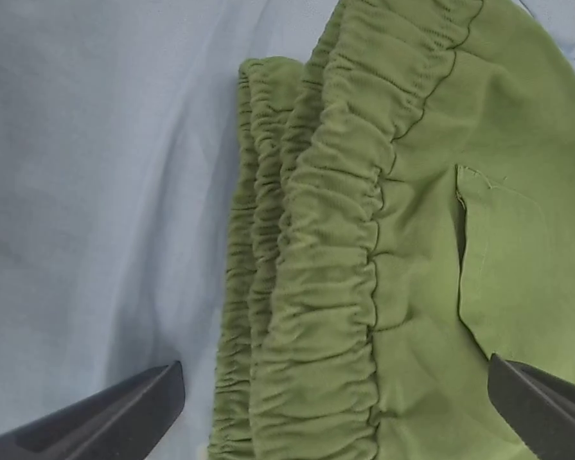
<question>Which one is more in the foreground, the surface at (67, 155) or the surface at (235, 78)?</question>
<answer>The surface at (67, 155)</answer>
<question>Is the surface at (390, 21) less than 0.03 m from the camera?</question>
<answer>No</answer>
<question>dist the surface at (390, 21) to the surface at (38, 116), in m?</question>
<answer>0.096 m</answer>
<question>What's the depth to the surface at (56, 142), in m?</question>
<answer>0.080 m</answer>
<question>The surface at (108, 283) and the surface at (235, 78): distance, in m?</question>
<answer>0.078 m</answer>
